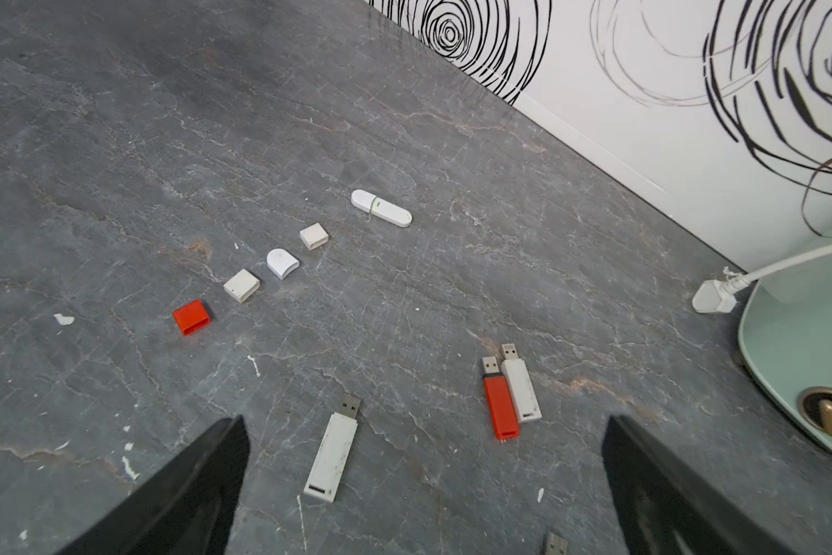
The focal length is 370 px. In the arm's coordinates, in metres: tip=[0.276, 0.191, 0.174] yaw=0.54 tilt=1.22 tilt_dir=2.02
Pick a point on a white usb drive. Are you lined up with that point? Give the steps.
White usb drive: pixel (324, 479)
Going straight down, the gripper lands at: (358, 520)
Gap right in the image ≈ -0.022 m
Gap up in the image ≈ 0.016 m
Image right, in the arm's axes = (cos(yaw), sin(yaw)) = (cos(0.54), sin(0.54)) = (0.858, 0.514)
Image up, in the arm's axes = (-sin(yaw), cos(yaw)) = (-0.514, 0.858)
Move = gap right × image right + gap up × image up = -0.022 × (0.858, 0.514) + 0.016 × (-0.514, 0.858) = (-0.027, 0.002) m
Target = tip + move = (0.276, 0.191) + (-0.027, 0.002) = (0.249, 0.193) m
Length of the move = √((-0.027)² + 0.002²) = 0.027 m
Lined up (within 0.02 m)? 0.027 ≥ 0.02, so no
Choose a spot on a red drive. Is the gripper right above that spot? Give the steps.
Red drive: pixel (501, 410)
Going straight down, the gripper lands at: (358, 520)
Gap right in the image ≈ 0.094 m
Gap up in the image ≈ 0.062 m
Image right, in the arm's axes = (cos(yaw), sin(yaw)) = (cos(0.54), sin(0.54)) = (0.858, 0.514)
Image up, in the arm's axes = (-sin(yaw), cos(yaw)) = (-0.514, 0.858)
Move = gap right × image right + gap up × image up = 0.094 × (0.858, 0.514) + 0.062 × (-0.514, 0.858) = (0.049, 0.102) m
Target = tip + move = (0.276, 0.191) + (0.049, 0.102) = (0.325, 0.293) m
Length of the move = √(0.049² + 0.102²) = 0.113 m
Lined up (within 0.02 m)? 0.113 ≥ 0.02, so no
